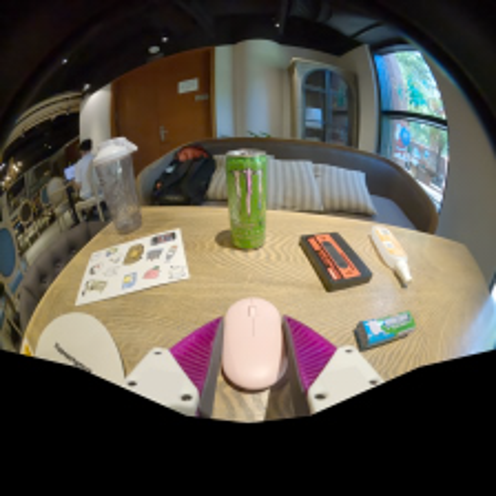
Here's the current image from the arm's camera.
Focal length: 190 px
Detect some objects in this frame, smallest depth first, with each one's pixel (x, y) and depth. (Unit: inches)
blue green gum pack: [375, 333]; 6.2 in
green beverage can: [246, 167]; 9.3 in
white glue bottle: [388, 246]; 11.1 in
clear plastic cup: [114, 167]; 11.2 in
white sticker sheet: [156, 260]; 11.7 in
striped pillow: [342, 191]; 37.0 in
striped pillow: [291, 184]; 39.1 in
gray sofa: [397, 198]; 39.1 in
black backpack: [187, 180]; 41.8 in
striped pillow: [218, 189]; 43.8 in

